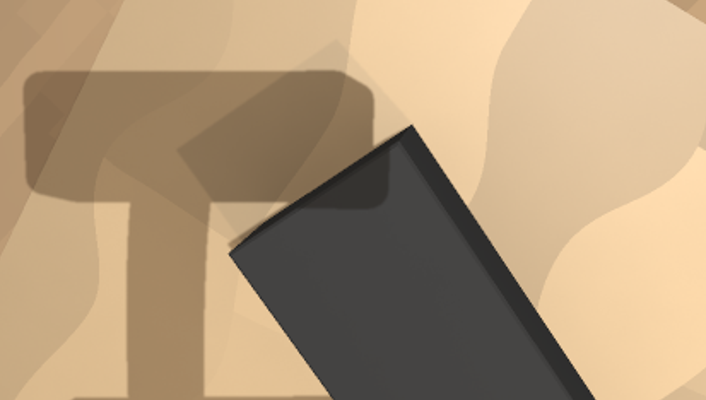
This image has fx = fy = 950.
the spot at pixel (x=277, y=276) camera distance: 23.9 cm.
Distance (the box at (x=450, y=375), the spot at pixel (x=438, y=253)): 3.2 cm.
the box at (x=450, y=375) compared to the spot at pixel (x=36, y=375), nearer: The box at (x=450, y=375).
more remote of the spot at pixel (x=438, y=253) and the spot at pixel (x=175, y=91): The spot at pixel (x=175, y=91).
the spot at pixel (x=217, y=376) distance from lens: 28.7 cm.
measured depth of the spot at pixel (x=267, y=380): 28.5 cm.
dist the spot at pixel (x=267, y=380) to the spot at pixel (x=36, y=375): 7.1 cm.
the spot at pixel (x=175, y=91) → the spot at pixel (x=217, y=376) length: 8.5 cm.
